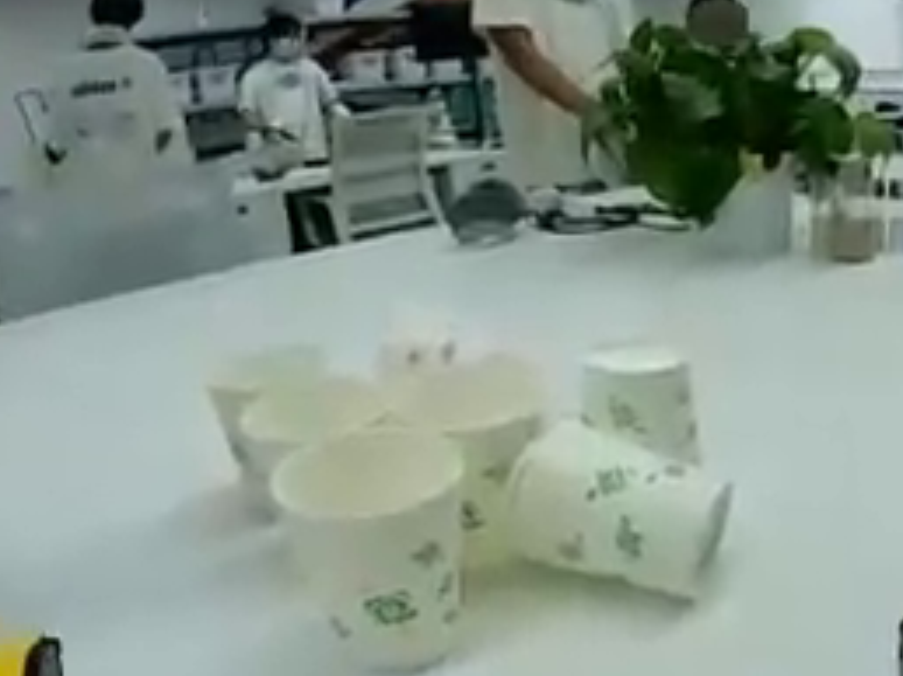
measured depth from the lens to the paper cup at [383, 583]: 0.25 meters
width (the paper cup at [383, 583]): 0.06 meters
